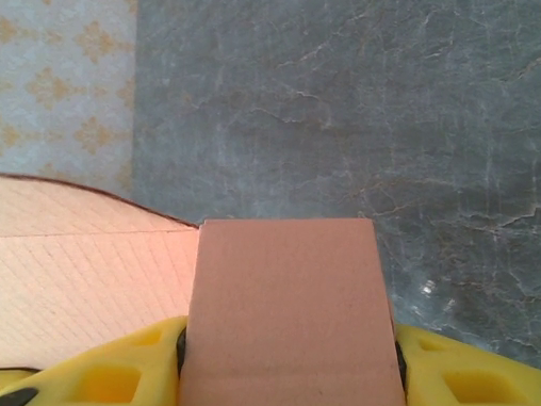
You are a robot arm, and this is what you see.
- 3D dist the spot at (207, 243) to the spot at (85, 68): 61 centimeters.
- viewer distance to the spot at (117, 189): 69 centimeters.
- distance from camera to the spot at (207, 243): 9 centimeters.
